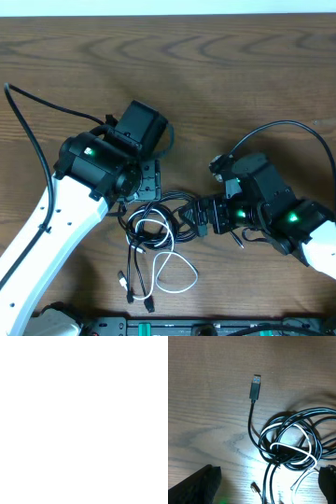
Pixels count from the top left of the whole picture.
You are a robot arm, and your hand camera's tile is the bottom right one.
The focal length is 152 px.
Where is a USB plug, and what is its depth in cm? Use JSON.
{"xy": [255, 385], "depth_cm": 25.7}
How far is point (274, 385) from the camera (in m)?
0.262
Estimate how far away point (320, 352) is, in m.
0.248
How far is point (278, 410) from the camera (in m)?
0.271
